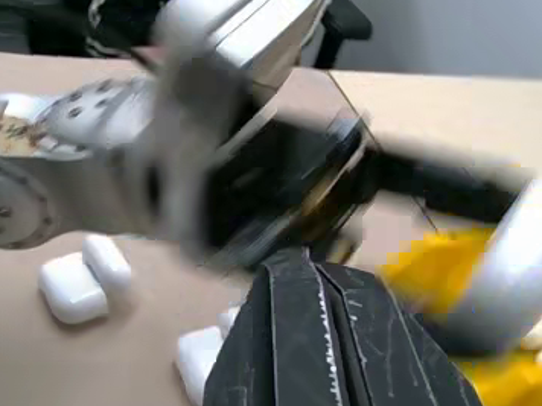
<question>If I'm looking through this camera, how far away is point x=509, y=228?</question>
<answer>14.6 centimeters.</answer>
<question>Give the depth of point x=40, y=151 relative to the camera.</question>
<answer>23.5 centimeters.</answer>
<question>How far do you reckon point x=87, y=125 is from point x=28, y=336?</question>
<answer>17.6 centimeters.</answer>
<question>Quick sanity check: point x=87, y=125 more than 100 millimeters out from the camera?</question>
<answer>Yes.</answer>
